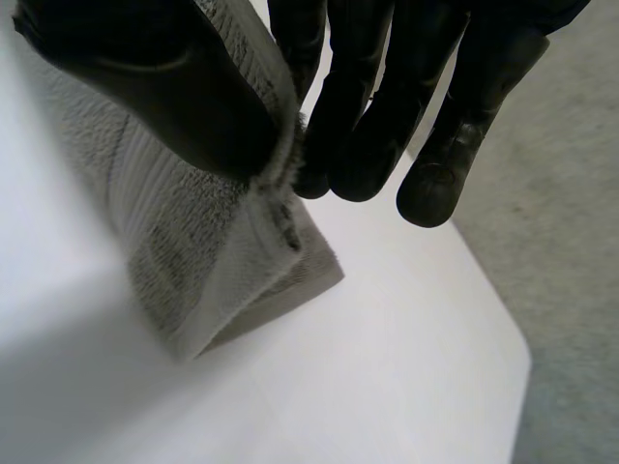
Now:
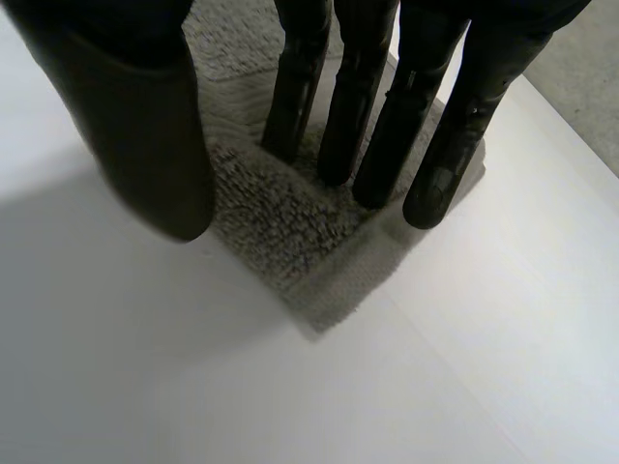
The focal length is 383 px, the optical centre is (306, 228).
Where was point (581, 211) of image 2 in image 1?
[427, 310]
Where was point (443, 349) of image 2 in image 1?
[264, 387]
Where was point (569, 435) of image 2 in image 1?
[335, 450]
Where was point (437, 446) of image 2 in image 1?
[241, 436]
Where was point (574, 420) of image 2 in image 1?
[344, 443]
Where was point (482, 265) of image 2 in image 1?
[314, 341]
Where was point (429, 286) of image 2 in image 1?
[269, 350]
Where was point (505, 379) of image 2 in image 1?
[302, 411]
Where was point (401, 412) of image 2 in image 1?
[225, 415]
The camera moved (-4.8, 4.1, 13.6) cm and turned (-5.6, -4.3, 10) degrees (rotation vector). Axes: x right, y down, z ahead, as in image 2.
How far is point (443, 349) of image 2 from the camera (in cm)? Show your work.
Same point in image 1: (264, 387)
Lens distortion: small
With the camera's turn undone = (264, 387) rotated by (5.6, 4.3, -10) degrees = (318, 347)
Disparity in x = 318 - 443 = -125 px
Pixels from centre = 318 - 306 = 12 px
Depth = (focal length · move right - pixels from centre · move ahead) / disparity = (383 · (-4.8) - 12 · 13.6) / (-125) = (-1838.4 - 163.2) / (-125) = -2001.6 / (-125) = 16.0 cm
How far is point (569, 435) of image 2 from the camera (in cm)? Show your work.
Same point in image 1: (335, 450)
Lens distortion: small
With the camera's turn undone = (335, 450) rotated by (5.6, 4.3, -10) degrees = (396, 395)
Disparity in x = 396 - 569 = -173 px
Pixels from centre = 396 - 306 = 90 px
Depth = (focal length · move right - pixels from centre · move ahead) / disparity = (383 · (-4.8) - 90 · 13.6) / (-173) = (-1838.4 - 1224) / (-173) = -3062.4 / (-173) = 17.7 cm
